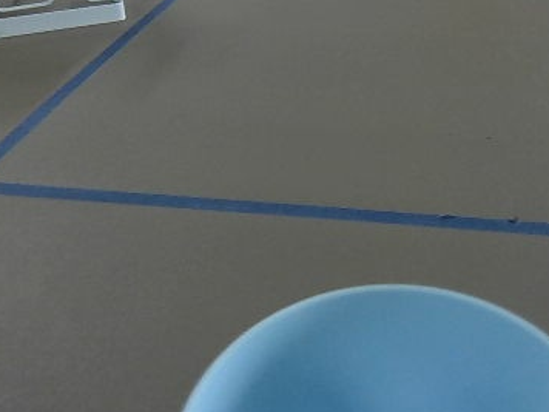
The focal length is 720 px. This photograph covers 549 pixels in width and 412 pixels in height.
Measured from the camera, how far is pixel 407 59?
482 mm

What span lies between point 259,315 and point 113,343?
0.177ft

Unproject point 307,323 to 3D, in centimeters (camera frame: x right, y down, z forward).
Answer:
(0.7, 2.5, 15.6)

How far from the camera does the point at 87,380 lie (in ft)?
0.85

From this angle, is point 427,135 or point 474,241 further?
point 427,135

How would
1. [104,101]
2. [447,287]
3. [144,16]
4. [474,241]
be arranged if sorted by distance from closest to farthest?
[447,287], [474,241], [104,101], [144,16]

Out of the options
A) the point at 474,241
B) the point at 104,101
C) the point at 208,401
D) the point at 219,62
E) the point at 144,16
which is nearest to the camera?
the point at 208,401

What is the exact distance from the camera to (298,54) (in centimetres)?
49.9

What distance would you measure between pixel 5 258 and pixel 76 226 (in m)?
0.03

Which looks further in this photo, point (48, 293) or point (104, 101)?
point (104, 101)

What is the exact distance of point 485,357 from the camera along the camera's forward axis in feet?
0.50

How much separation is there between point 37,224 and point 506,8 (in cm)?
40.6

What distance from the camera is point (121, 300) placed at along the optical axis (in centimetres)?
29.4

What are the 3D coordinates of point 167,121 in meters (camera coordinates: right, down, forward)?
(-0.062, -0.049, 0.422)

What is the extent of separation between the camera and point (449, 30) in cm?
52.7

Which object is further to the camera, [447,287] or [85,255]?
[85,255]

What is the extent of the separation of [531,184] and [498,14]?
10.00 inches

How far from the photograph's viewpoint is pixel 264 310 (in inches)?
11.15

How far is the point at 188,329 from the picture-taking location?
27.7 centimetres

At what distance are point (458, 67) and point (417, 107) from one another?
0.07 m

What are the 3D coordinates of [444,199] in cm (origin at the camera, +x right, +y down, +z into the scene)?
(8.2, -0.3, 33.8)

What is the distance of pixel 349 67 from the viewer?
477mm

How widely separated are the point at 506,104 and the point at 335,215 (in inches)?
6.10
